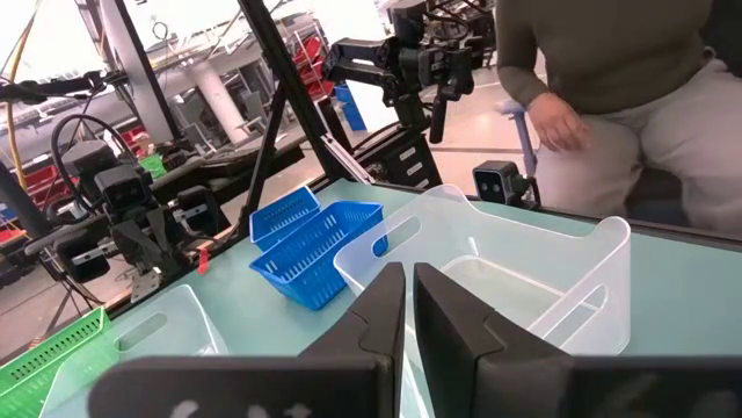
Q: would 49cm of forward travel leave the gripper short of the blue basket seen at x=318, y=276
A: no
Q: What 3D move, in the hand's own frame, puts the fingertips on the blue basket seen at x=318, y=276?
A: left 7.4cm, then down 15.5cm, then forward 27.4cm
